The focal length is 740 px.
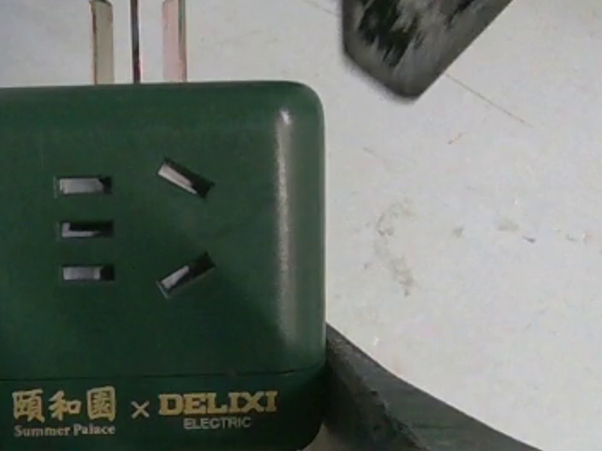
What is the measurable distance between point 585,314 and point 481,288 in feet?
0.118

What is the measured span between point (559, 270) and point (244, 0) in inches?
6.51

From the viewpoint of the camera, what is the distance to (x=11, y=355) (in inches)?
4.01

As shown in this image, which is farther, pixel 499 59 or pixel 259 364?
pixel 499 59

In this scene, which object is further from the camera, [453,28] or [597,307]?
[597,307]

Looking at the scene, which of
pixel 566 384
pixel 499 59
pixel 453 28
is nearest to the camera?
pixel 453 28

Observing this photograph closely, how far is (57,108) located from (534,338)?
0.227 metres

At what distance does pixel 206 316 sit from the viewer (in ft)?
0.349

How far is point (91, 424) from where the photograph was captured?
10.5 cm

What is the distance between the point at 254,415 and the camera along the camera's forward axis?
4.33 inches

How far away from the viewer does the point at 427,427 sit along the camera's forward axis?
0.301 feet

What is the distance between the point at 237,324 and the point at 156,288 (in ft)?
0.042

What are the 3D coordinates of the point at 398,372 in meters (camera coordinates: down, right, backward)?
(0.056, 0.035, -0.288)

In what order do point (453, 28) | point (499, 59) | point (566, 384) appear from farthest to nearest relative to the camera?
point (499, 59)
point (566, 384)
point (453, 28)

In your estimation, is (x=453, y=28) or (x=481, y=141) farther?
(x=481, y=141)

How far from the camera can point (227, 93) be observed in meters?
0.105

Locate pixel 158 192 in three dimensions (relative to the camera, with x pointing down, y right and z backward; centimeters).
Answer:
(-0.5, -2.0, -10.3)

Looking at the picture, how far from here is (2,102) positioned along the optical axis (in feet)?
0.325

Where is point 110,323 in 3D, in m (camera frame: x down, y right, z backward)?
(0.014, -0.028, -0.104)

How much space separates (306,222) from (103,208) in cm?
2.9

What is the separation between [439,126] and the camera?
0.302 m

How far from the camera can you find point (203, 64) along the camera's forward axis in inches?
12.50
